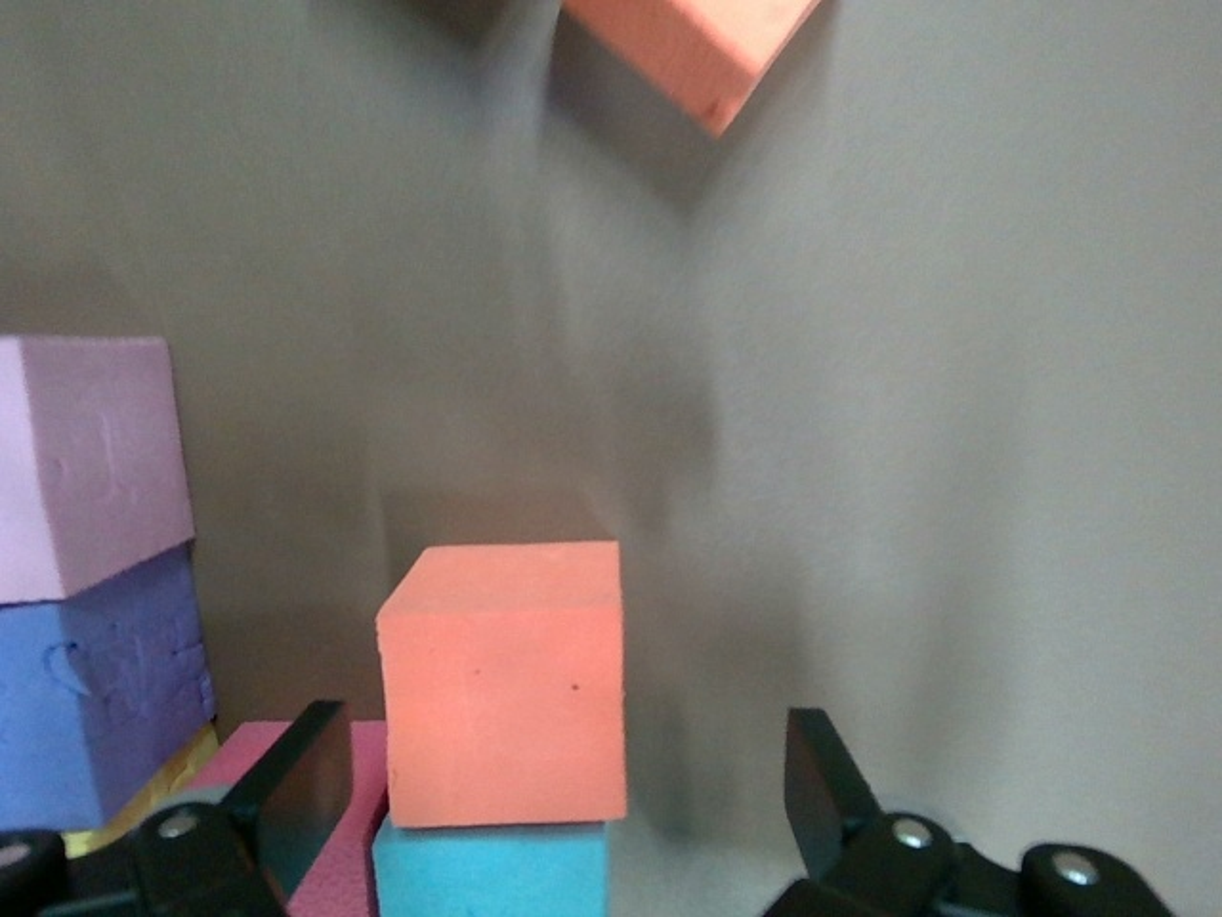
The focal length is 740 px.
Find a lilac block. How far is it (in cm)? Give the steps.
Location: (86, 461)
Edge pixels: (97, 339), (97, 583)
Apparent size = 583 - 339 = 244 px
Actual size ~ 6.4 cm
Distance from the camera = focal length * actual size / apparent size = 740 * 6.4 / 244 = 19.4 cm
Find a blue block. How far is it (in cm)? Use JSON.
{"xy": [94, 690], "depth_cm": 19.0}
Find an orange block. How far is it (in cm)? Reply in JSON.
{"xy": [508, 677], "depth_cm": 18.1}
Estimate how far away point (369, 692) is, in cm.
24.6
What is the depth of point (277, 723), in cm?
24.5
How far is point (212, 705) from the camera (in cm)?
24.3
